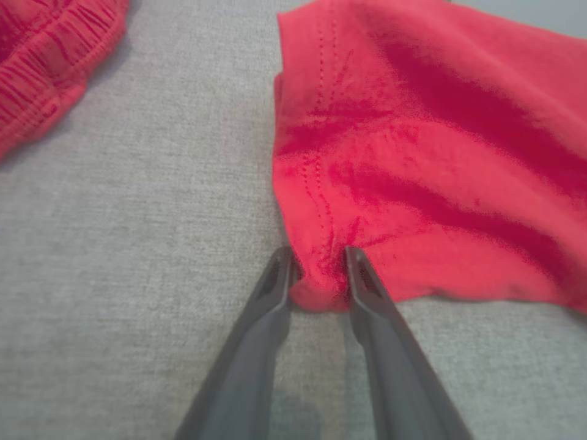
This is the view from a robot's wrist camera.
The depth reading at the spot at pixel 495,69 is 3.6 inches.
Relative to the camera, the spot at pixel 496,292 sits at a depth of 3.9 inches.
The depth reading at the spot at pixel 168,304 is 3.5 inches.
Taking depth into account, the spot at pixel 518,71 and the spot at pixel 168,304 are 5.7 inches apart.
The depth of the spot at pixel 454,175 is 3.9 inches.
